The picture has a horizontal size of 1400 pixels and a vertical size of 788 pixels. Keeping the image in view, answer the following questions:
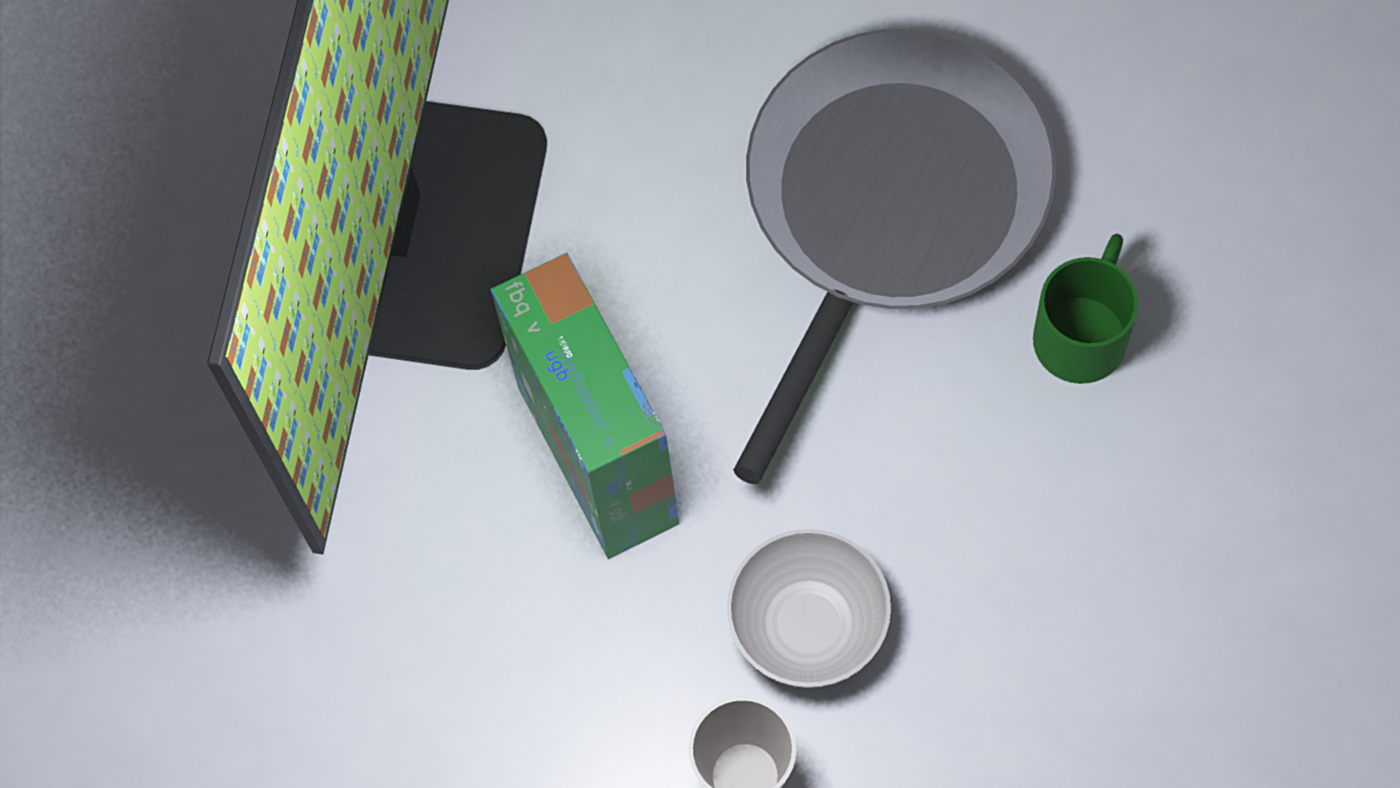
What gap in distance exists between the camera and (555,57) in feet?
7.405

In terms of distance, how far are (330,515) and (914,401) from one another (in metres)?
0.457

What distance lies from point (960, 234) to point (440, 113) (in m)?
0.426

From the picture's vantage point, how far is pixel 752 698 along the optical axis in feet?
6.469

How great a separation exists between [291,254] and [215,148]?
1.586 ft

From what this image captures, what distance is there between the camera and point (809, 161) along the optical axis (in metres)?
2.211

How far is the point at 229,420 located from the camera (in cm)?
215.6

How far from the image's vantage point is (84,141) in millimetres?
2247

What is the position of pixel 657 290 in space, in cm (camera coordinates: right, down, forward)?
(-3.3, -8.1, 218.1)

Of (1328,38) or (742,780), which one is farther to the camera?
(1328,38)

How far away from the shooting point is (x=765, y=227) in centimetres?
214.9

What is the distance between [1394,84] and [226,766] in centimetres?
105.3

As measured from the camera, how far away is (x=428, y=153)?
222.0 cm

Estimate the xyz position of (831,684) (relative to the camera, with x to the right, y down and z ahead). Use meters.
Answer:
(0.095, 0.211, 2.026)

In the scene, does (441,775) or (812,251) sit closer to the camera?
(441,775)

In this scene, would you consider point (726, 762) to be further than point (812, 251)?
No

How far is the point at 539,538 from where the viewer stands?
6.931ft
